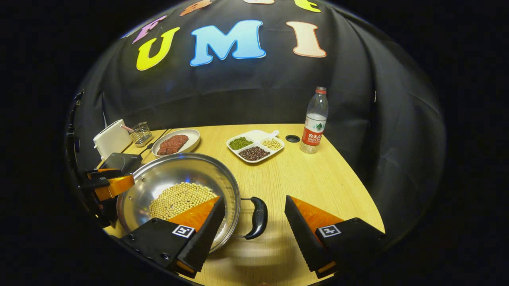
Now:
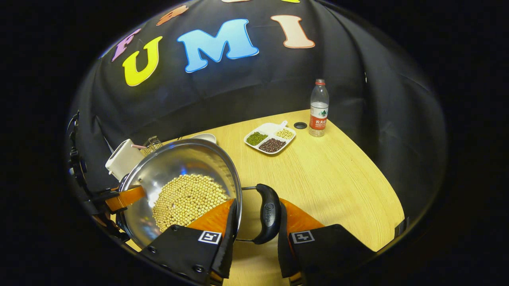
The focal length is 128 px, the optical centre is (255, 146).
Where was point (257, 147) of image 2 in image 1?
[237, 152]
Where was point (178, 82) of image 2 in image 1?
[181, 74]
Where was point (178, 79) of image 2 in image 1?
[182, 71]
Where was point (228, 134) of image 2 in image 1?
[214, 134]
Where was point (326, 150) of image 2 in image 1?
[314, 169]
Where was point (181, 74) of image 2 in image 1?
[186, 66]
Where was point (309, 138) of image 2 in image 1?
[298, 153]
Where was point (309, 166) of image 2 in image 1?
[289, 184]
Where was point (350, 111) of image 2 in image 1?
[352, 133]
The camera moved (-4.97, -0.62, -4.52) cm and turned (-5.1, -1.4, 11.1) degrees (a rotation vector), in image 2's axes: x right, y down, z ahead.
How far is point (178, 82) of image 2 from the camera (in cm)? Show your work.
In image 1: (181, 74)
Lens distortion: too large to triangulate
Depth ~ 48.4 cm
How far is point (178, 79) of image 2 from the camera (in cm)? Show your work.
In image 1: (182, 71)
Lens distortion: too large to triangulate
Depth ~ 47.5 cm
